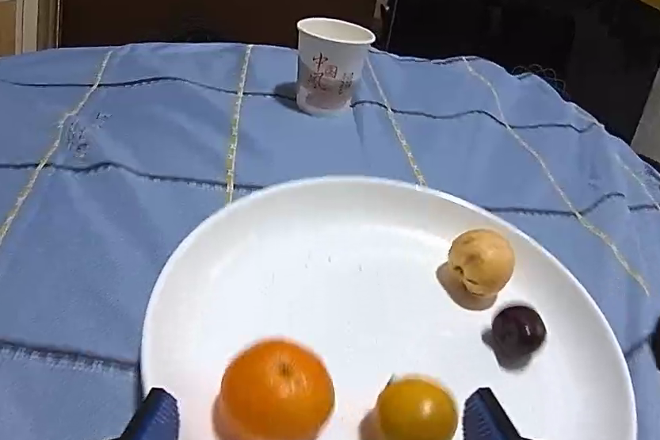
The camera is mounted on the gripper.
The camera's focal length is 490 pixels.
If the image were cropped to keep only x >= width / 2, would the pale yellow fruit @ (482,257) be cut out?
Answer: no
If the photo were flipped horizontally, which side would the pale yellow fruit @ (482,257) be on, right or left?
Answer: left
